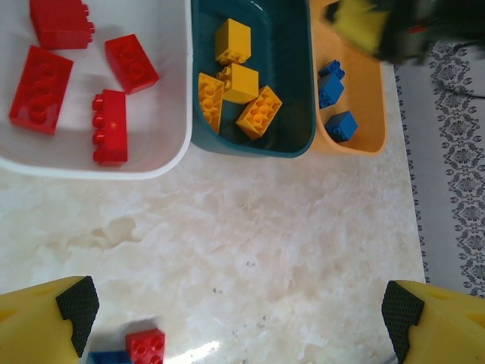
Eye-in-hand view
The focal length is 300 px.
you're the gripper. is the white tub at column 163, row 151 less than 40 centimetres from your fingertips?
Yes
How far do I need to slide sideways to line up with the dark teal tub at column 289, row 68?
Right 6.4 centimetres
how far in front of the tool tip is the dark teal tub at column 289, row 68, along the approach
35.0 centimetres
Seen from my wrist camera, is the dark teal tub at column 289, row 68 above or below my line, and how far?
Up 3.7 centimetres
